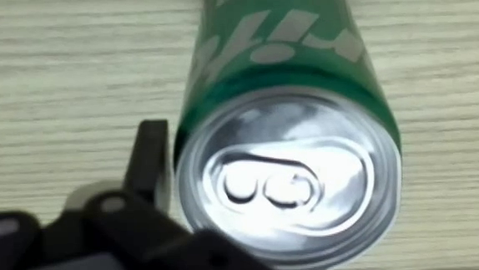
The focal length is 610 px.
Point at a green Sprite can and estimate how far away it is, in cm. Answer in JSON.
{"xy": [289, 167], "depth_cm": 14.3}
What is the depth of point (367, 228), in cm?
14.6
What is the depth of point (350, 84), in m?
0.14
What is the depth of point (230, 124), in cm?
14.2
